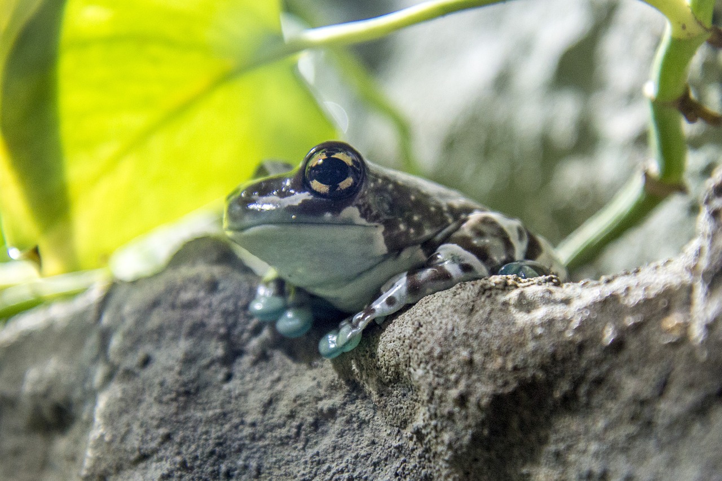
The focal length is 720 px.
Before I do anything, I need to know how wide the frog seen at (368, 241) is. Reply in plain English.

Maybe 3.2 centimetres.

